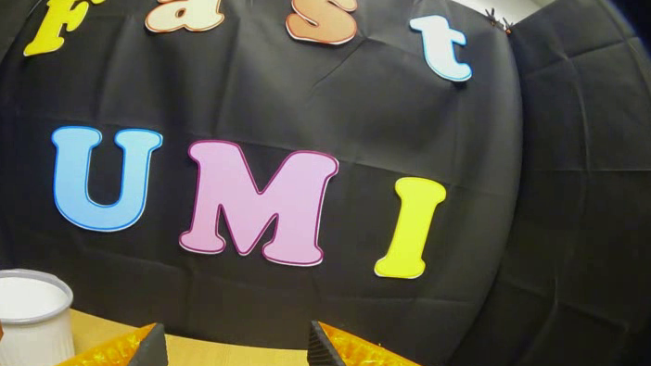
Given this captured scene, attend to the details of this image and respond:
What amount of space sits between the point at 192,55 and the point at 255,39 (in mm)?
136

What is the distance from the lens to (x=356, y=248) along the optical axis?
638 millimetres

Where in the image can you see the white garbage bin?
(19,318)

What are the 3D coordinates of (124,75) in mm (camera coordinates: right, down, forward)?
(-395, -280, 510)

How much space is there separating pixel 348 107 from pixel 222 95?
0.829 ft

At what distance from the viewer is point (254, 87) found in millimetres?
570

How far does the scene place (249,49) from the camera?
0.57 m

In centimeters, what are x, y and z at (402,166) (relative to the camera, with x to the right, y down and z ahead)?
(16.8, -4.4, 65.2)

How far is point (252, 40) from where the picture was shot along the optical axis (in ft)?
1.86

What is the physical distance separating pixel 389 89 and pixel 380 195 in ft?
0.85

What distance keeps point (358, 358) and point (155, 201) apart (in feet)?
1.86

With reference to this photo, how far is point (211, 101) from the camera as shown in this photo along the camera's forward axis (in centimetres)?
55.3

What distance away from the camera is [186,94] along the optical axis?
21.35 inches

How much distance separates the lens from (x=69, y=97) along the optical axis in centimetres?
47.6

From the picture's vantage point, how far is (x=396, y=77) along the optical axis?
0.64 meters
